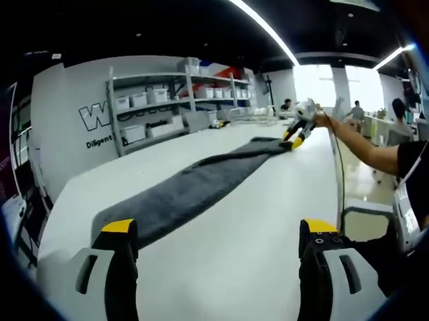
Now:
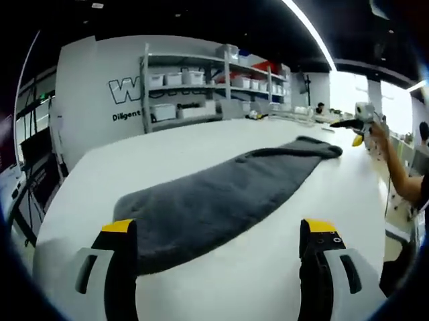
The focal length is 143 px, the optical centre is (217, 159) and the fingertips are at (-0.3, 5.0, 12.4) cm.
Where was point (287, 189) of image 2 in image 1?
[224, 190]
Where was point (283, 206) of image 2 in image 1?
[216, 205]
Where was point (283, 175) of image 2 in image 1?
[220, 179]
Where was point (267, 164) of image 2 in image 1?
[209, 171]
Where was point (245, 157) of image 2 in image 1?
[191, 168]
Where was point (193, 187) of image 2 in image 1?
[147, 199]
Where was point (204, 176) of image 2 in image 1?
[157, 189]
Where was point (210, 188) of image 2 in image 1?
[160, 198]
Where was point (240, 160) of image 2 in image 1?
[185, 171]
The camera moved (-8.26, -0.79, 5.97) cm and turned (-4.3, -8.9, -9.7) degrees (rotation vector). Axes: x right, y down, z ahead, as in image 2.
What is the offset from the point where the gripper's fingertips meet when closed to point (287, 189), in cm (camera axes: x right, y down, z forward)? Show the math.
Match in image 1: (224, 190)
Lens distortion: too large to triangulate
Estimated depth: about 24.2 cm
Right of the camera: about 13.2 cm
Down from the camera: about 5.6 cm
From the fingertips = (right, down, depth) - fingertips = (13.2, 5.6, 24.2) - (-0.3, 5.0, 12.4) = (13.5, 0.6, 11.8) cm
Between the fingers? no
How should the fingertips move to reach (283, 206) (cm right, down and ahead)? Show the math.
Match in image 1: (216, 205)
Lens distortion: too large to triangulate
Estimated depth: about 20.9 cm
Right of the camera: about 11.0 cm
Down from the camera: about 7.8 cm
From the fingertips = (right, down, depth) - fingertips = (11.0, 7.8, 20.9) - (-0.3, 5.0, 12.4) = (11.3, 2.8, 8.5) cm
Between the fingers? no
